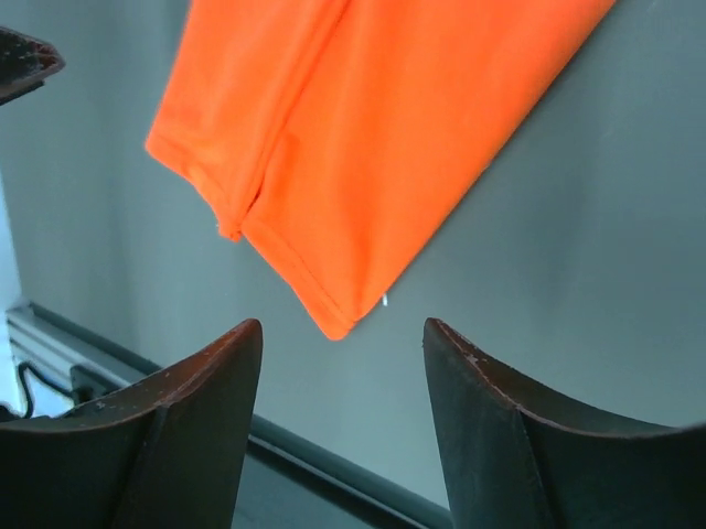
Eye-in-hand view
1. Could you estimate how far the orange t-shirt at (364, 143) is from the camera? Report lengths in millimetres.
218 mm
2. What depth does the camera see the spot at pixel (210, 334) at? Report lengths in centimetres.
34 cm
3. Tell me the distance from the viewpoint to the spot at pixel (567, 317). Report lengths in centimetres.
19 cm
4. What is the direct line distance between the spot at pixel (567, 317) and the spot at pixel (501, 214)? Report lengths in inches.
2 in
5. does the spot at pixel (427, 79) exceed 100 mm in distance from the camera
yes
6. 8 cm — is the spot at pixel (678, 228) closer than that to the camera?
no
